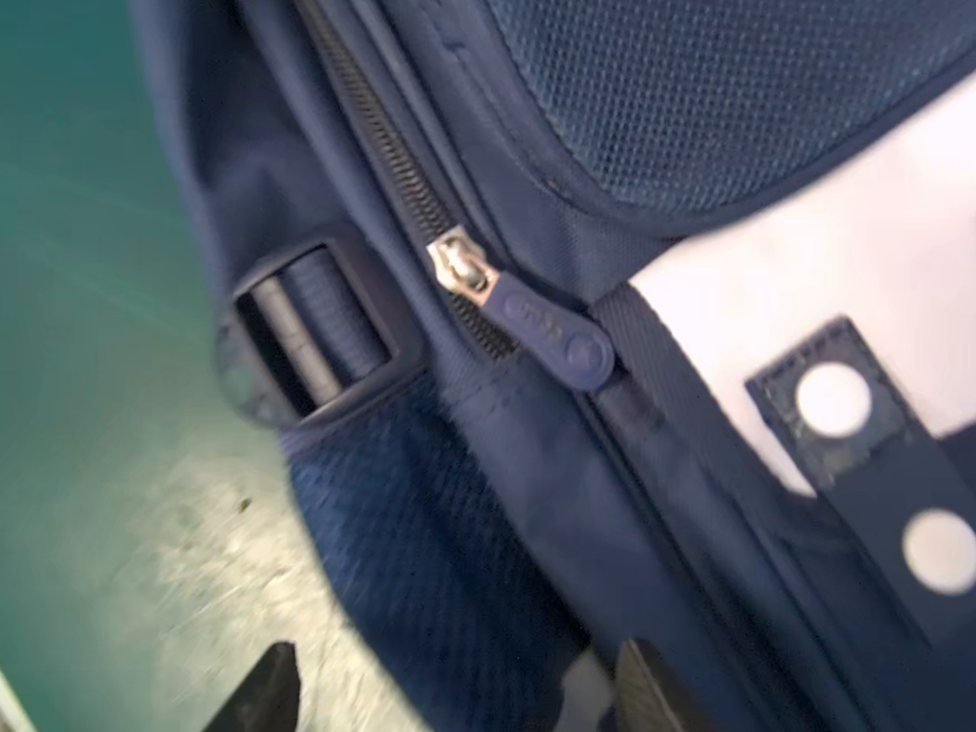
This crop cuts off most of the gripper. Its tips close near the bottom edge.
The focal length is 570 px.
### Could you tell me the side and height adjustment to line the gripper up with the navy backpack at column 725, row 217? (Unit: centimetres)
right: 6.0 and up: 6.2

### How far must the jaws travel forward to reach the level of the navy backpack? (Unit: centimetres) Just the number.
6.2

